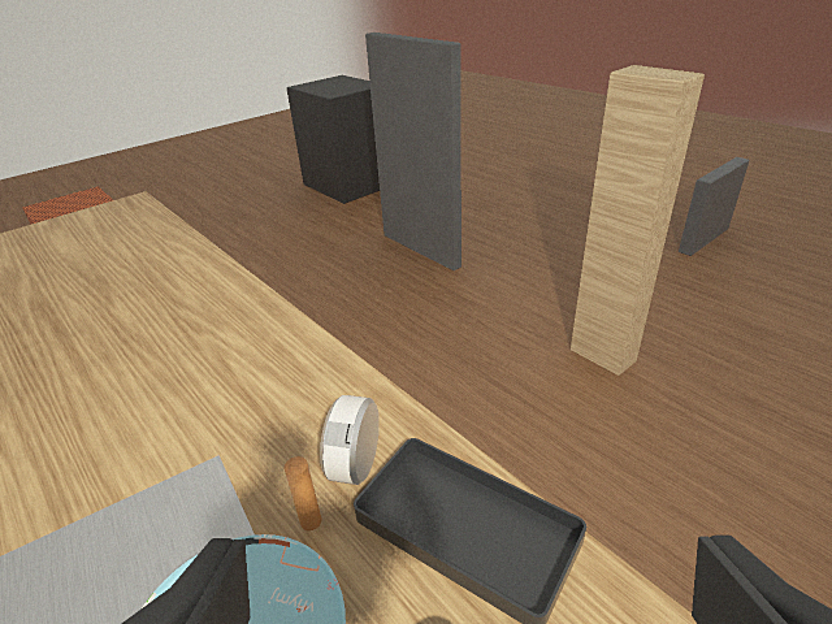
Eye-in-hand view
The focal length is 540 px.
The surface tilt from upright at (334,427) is 62 degrees.
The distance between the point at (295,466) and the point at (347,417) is 66 mm.
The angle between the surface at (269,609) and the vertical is 90 degrees.
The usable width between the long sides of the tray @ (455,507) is 96 mm.
